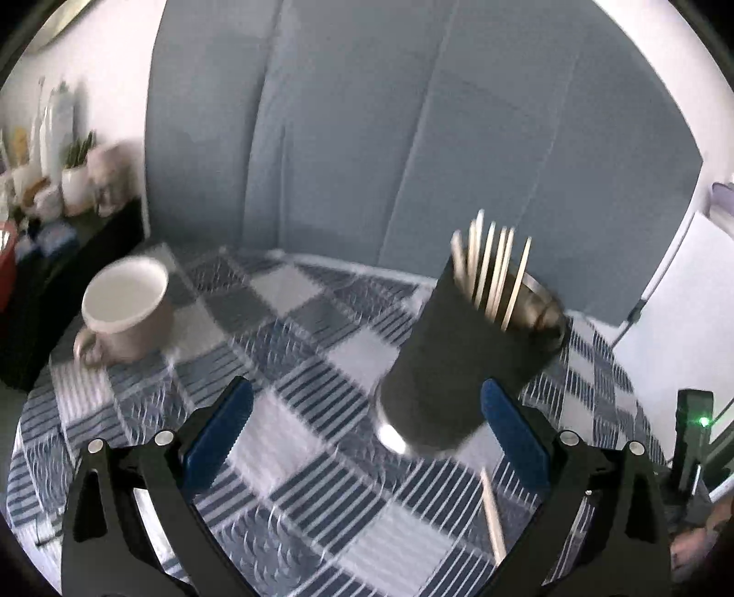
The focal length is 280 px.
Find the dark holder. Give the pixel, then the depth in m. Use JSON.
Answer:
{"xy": [464, 358], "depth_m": 0.168}

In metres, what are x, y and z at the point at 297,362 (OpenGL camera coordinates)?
(-0.071, -0.066, -0.285)

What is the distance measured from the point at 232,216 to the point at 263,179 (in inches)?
2.90

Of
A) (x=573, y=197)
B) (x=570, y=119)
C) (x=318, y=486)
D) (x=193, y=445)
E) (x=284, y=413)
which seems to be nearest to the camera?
(x=193, y=445)

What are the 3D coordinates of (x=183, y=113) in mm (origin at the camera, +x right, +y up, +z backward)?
(-242, 246, -256)

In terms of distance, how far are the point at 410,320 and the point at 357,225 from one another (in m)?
0.152

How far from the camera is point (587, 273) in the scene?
0.467m

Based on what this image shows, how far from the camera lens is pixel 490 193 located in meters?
0.360

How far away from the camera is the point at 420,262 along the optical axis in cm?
44.0

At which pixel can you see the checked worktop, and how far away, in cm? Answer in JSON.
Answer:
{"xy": [294, 322], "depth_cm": 32.6}

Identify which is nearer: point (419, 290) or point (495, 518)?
point (495, 518)

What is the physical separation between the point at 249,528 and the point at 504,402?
0.202m

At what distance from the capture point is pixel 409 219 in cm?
38.8

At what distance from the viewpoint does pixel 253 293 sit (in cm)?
34.0

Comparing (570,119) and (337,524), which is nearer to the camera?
(337,524)

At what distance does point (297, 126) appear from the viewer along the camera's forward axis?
0.293m

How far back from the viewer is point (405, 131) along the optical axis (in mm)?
303

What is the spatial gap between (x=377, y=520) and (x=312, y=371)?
162 millimetres

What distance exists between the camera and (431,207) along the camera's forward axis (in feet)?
1.232
